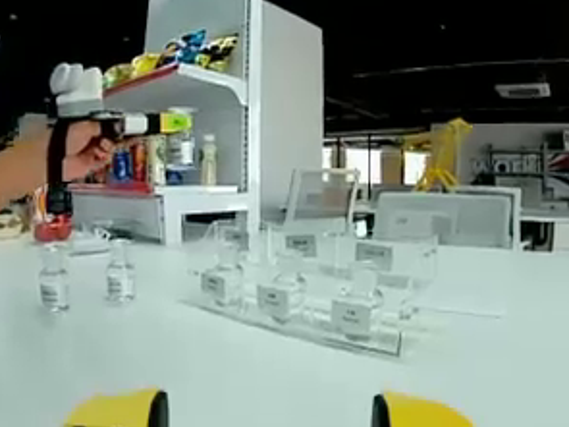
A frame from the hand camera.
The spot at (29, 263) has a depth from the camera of 797 millimeters.
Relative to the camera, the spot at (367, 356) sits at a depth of 413 millimeters.
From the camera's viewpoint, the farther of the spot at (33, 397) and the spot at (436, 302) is the spot at (436, 302).
